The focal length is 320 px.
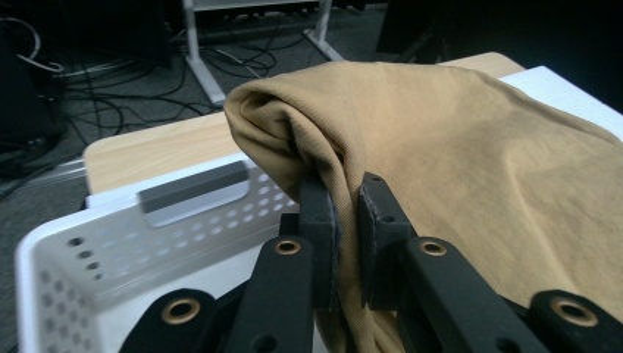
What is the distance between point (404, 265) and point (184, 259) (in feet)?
0.80

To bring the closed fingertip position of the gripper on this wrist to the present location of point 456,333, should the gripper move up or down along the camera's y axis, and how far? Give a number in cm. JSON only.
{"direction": "down", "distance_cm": 1.7}

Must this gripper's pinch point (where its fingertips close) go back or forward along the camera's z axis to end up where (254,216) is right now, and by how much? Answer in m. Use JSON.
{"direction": "forward", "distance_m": 0.173}

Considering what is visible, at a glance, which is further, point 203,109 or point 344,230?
point 203,109

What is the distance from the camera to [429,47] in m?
1.61

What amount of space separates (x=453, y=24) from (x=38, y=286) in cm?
174.7

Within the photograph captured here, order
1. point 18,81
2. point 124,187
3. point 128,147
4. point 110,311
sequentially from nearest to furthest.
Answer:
1. point 110,311
2. point 124,187
3. point 128,147
4. point 18,81

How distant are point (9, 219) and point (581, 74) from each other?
182.7cm

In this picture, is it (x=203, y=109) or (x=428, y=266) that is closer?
(x=428, y=266)

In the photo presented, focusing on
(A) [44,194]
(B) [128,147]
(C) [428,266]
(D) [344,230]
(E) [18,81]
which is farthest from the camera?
(A) [44,194]

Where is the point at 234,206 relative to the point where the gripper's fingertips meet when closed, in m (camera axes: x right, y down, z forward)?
(-0.073, 0.017, 0.149)

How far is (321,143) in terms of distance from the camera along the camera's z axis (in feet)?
0.28

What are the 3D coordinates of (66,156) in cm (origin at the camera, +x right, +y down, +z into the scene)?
(-88.8, -7.3, 114.7)

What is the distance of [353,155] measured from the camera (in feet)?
0.30

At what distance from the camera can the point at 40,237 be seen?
186 millimetres

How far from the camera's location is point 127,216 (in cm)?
21.2

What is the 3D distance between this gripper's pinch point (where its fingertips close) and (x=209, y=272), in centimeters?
20.5

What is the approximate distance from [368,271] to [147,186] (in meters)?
0.30

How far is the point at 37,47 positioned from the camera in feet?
3.75

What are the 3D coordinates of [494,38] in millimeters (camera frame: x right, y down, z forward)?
(761, -573, 1318)

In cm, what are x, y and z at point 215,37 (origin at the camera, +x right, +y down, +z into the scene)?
(-53.7, -77.6, 177.1)

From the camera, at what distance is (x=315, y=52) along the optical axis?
183.3cm

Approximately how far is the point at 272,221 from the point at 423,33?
5.197 feet

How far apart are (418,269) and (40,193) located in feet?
4.45

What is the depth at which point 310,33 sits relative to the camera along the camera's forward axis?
193.1 cm

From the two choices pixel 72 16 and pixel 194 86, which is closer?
pixel 72 16

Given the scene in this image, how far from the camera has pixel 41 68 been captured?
3.643ft
